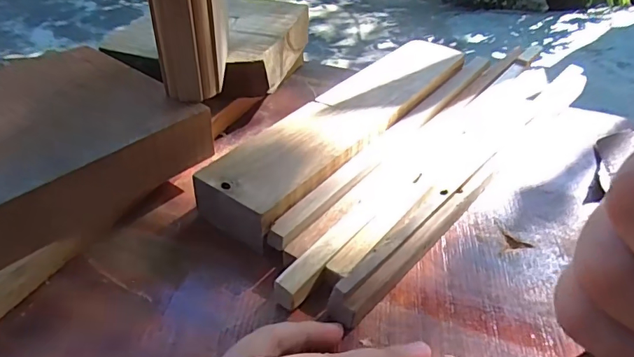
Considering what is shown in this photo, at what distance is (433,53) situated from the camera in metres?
0.44

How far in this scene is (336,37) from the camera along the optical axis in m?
2.85

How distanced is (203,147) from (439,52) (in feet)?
0.84

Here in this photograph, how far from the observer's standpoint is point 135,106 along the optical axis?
0.29 metres

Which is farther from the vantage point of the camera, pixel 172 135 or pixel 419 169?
pixel 419 169

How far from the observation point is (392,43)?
2.77 meters

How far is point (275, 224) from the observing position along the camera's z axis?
0.26m

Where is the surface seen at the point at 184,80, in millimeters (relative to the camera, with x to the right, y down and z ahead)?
(-85, -63, 291)

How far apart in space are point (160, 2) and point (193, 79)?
0.05m

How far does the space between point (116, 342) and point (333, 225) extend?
131 millimetres

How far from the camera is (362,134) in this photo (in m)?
0.32

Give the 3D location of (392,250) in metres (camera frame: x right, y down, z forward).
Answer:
(0.041, 0.040, 0.251)

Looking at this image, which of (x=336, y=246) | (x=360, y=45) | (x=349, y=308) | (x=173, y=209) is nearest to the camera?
(x=349, y=308)

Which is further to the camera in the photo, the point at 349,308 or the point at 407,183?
the point at 407,183

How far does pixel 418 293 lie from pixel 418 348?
0.134 feet

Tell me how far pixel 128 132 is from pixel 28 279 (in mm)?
94

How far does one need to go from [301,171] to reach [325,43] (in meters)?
2.60

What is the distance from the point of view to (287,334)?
0.701 feet

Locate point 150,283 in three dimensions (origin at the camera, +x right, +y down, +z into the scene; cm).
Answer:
(-9.3, 5.9, 25.5)

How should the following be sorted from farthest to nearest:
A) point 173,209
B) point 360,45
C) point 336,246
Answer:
point 360,45, point 173,209, point 336,246

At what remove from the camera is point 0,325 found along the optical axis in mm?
229

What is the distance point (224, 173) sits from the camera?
0.912ft

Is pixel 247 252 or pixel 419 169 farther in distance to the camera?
pixel 419 169
